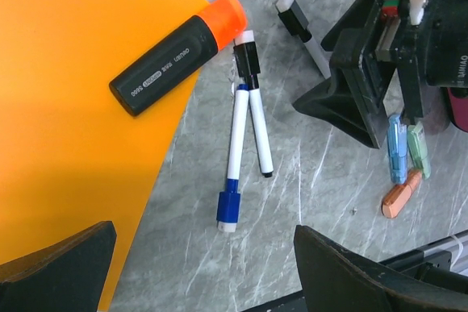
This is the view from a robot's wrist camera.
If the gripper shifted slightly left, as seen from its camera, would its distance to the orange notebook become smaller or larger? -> Smaller.
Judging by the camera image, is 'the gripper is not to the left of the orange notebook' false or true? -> True.
